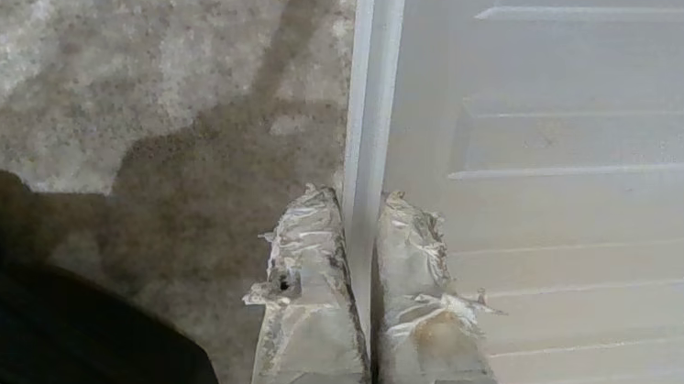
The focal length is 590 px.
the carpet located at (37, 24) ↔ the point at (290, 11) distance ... 20.8 cm
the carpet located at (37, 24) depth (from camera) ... 48.0 cm
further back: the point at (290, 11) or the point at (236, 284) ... the point at (236, 284)
